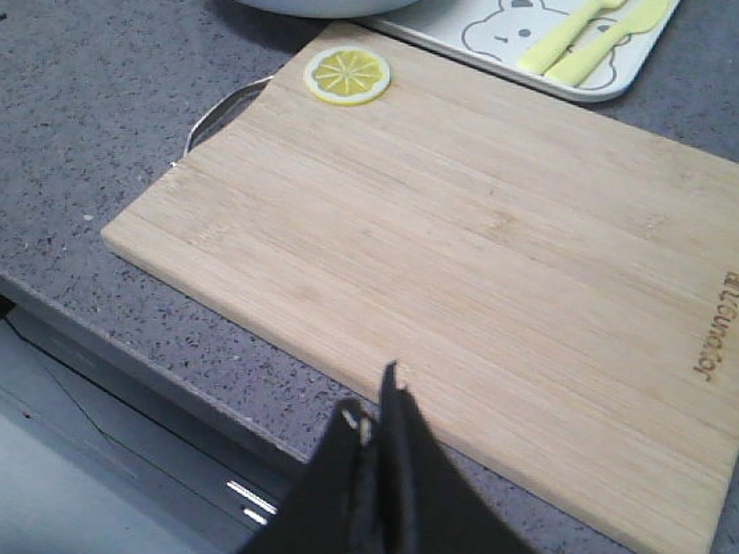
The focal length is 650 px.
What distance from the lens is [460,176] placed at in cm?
38.5

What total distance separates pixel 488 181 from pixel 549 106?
79 mm

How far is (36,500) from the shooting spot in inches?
40.19

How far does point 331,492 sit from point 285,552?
13 millimetres

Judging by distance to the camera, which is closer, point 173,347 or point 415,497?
point 415,497

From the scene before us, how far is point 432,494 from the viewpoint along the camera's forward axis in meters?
0.081

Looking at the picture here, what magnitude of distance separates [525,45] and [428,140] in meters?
0.138

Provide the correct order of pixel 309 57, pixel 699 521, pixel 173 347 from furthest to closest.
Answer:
1. pixel 309 57
2. pixel 173 347
3. pixel 699 521

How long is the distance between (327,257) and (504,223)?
0.100 m

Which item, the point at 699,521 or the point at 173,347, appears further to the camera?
the point at 173,347

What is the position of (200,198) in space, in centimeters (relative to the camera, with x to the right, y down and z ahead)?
(-9.7, -4.5, 37.2)

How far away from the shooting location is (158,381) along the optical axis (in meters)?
0.338

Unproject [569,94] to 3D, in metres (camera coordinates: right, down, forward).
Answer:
(0.132, -0.120, 0.433)

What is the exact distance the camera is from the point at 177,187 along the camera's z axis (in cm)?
37.7

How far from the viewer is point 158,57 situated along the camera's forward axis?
47.3 centimetres

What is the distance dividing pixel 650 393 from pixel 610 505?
0.189 ft

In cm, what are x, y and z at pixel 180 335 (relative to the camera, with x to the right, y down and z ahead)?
(-9.8, 3.0, 33.9)

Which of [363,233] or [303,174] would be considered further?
[303,174]

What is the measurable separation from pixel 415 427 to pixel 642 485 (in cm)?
22.2

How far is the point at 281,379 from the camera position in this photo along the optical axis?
1.067 feet

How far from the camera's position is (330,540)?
7.2 centimetres

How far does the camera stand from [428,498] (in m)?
0.080

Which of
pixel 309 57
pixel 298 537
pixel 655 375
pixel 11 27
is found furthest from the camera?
pixel 11 27
